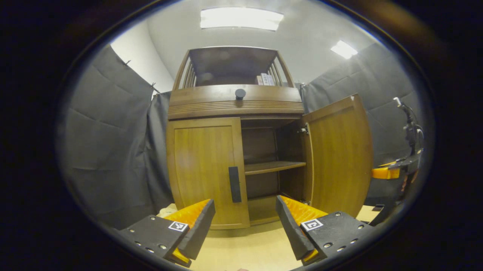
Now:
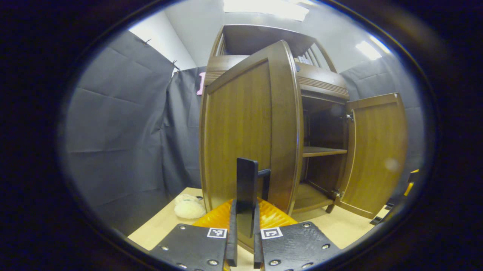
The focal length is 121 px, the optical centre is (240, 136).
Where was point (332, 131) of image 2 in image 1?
[293, 145]
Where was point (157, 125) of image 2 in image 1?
[140, 148]
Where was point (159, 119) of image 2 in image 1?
[142, 142]
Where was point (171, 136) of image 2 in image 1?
[154, 158]
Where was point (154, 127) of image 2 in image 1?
[138, 150]
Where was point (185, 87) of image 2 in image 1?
[164, 111]
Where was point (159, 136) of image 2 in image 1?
[143, 158]
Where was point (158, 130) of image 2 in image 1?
[141, 153]
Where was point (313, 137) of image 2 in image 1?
[280, 152]
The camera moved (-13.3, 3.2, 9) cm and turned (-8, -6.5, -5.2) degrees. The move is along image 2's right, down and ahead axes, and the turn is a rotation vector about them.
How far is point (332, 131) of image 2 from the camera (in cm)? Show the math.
Same point in image 1: (293, 145)
Lens distortion: too large to triangulate
Estimated depth ≈ 52.9 cm
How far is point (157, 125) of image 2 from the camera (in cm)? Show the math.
Same point in image 1: (140, 148)
Lens distortion: too large to triangulate
Estimated depth ≈ 101.9 cm
